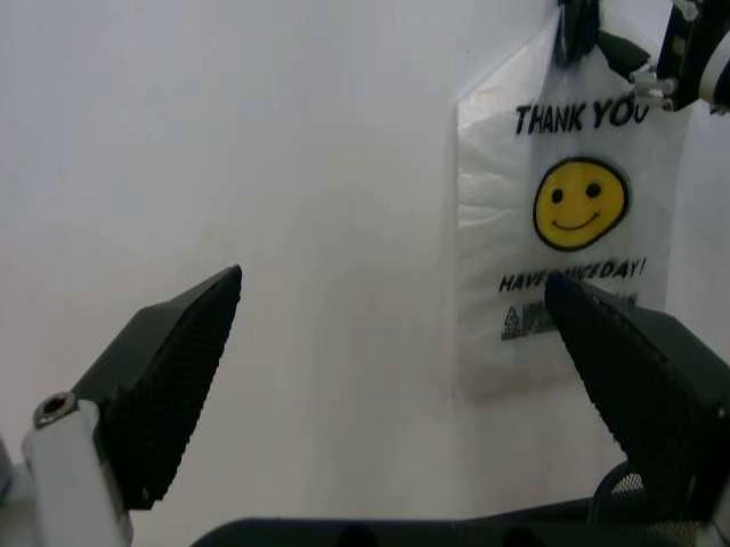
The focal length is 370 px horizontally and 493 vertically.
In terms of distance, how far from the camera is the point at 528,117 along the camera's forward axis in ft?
1.369

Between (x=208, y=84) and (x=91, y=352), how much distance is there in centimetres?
29.2

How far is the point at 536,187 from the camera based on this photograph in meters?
0.438

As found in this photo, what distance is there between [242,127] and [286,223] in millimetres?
96

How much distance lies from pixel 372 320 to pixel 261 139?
214mm

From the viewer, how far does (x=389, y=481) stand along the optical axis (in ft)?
1.748

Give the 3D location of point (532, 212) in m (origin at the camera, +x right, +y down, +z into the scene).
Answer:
(0.205, -0.057, 0.443)

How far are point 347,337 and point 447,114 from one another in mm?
242

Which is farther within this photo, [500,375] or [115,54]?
[500,375]

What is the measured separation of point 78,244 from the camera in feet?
1.421

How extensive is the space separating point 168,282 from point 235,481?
0.750 feet

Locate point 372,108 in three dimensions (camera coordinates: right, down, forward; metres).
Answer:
(0.012, -0.146, 0.429)

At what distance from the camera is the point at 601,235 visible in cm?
46.5

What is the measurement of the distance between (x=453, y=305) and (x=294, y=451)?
264 millimetres

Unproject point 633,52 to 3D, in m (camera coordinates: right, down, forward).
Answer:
(0.294, -0.181, 0.395)

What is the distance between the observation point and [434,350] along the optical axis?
1.626 ft

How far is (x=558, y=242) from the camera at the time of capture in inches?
17.97

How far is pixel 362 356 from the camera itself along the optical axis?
49.0 centimetres

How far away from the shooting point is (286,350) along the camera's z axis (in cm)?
48.1
